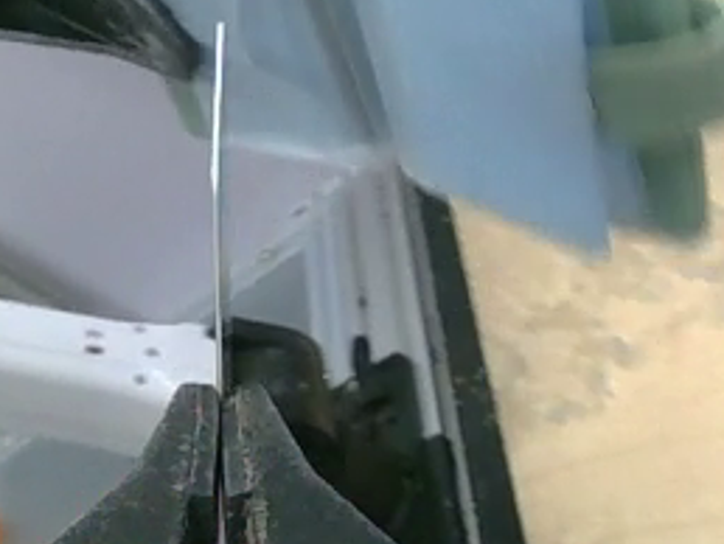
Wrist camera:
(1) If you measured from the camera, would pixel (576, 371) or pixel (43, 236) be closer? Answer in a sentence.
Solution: Pixel (576, 371) is closer to the camera.
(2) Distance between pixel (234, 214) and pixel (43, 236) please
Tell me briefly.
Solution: Straight line: 0.151 m.
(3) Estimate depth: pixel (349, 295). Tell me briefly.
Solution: Approximately 0.777 m.
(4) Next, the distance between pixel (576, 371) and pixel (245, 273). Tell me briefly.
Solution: 0.351 m or so.
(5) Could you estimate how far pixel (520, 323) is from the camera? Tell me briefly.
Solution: About 0.659 m from the camera.
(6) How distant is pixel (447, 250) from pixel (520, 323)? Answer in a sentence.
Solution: That's roughly 0.099 m.
